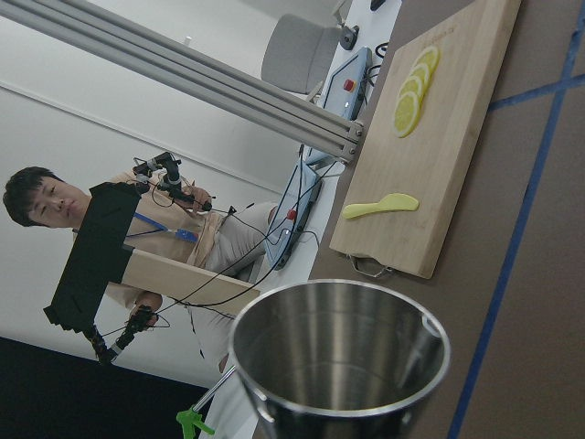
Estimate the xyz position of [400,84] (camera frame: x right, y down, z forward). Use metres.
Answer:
(0.153, -0.195, 0.604)

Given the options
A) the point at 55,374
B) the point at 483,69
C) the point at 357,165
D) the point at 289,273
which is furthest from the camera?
the point at 55,374

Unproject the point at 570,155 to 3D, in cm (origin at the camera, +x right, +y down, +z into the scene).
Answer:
(21.3, -5.1, 32.5)

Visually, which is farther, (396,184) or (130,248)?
(130,248)

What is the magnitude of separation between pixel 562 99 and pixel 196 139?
240.9 centimetres

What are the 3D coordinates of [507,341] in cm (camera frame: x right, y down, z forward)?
(16.2, 9.0, 32.0)

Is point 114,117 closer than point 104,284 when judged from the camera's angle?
No

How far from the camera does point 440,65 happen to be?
1.704 feet

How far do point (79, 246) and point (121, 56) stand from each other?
0.73 m

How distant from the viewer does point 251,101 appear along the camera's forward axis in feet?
2.15

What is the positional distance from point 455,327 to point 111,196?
105.2 centimetres

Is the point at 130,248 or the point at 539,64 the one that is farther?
the point at 130,248

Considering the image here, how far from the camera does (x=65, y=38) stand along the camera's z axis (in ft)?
1.90

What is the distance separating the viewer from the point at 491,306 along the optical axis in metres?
0.35

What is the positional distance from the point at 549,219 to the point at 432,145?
17.8 cm

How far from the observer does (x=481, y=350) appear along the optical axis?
1.116 feet

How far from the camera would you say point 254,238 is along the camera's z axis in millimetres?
1545

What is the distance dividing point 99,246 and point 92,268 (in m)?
0.06

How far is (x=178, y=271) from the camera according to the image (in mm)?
1258

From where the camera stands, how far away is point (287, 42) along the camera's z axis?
7.396ft

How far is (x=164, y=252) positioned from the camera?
68.22 inches

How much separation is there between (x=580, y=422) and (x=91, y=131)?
259.4cm

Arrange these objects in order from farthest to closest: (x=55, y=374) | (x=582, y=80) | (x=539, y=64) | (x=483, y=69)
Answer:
(x=55, y=374), (x=483, y=69), (x=539, y=64), (x=582, y=80)
